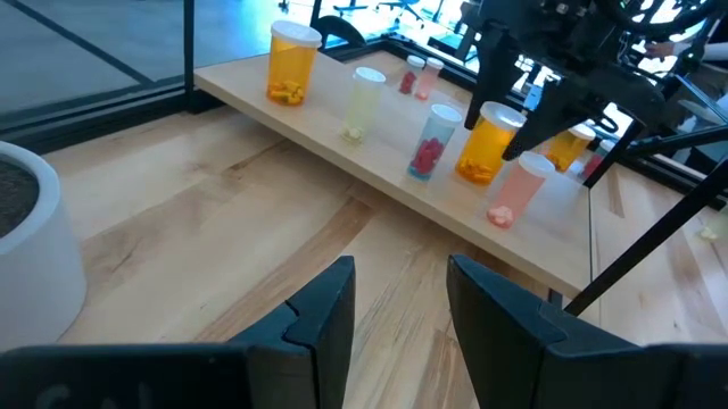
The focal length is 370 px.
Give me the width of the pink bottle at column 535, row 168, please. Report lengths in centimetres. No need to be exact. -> 2 centimetres.
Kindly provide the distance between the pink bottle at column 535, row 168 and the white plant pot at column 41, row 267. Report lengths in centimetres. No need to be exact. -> 29 centimetres.
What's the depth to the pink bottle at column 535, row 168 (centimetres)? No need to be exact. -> 27 centimetres.
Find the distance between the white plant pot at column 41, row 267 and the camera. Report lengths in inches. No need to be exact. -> 6 inches.
